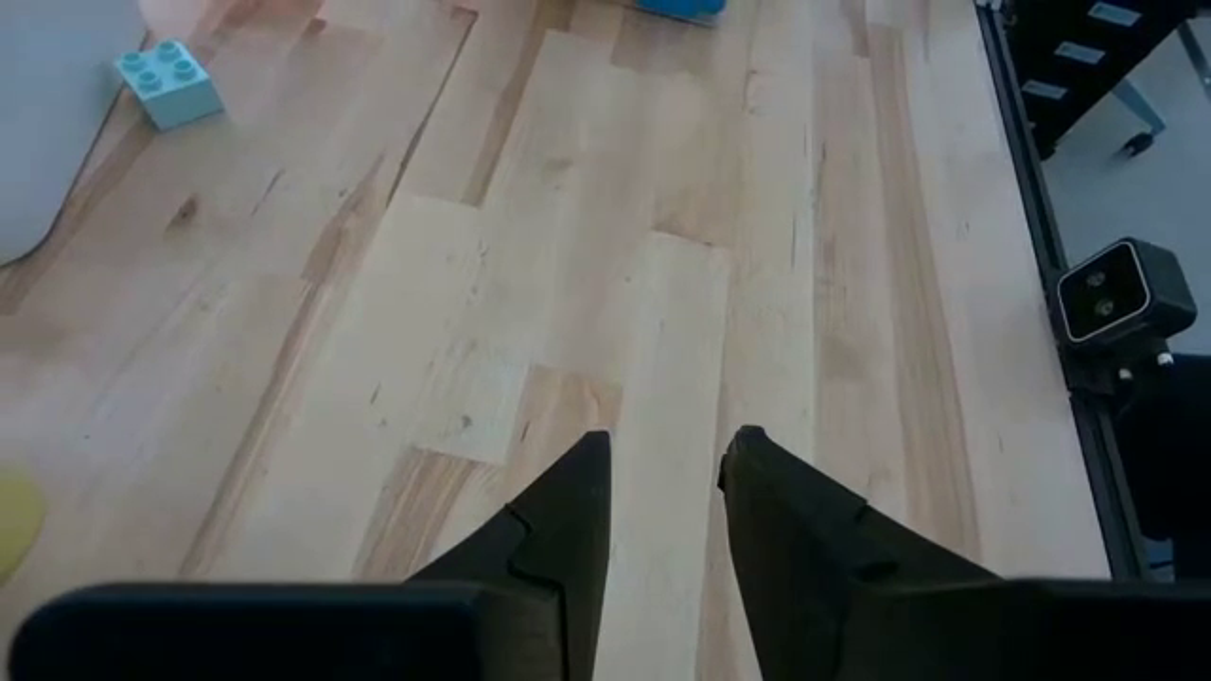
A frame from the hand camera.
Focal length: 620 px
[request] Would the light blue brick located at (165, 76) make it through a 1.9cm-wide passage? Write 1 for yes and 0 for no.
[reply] 0
